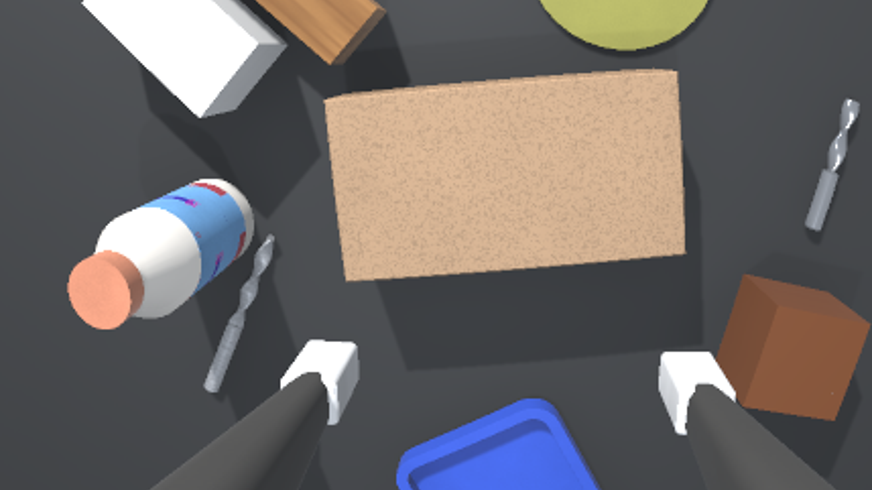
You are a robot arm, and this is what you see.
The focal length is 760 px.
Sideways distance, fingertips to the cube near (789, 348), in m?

0.141 right

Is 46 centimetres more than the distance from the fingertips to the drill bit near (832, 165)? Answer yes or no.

Yes.

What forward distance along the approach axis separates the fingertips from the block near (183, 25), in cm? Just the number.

21.2

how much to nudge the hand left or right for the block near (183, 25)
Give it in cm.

15.8 left

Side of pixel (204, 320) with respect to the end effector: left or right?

left

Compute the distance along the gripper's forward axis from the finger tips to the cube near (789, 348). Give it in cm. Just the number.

21.7

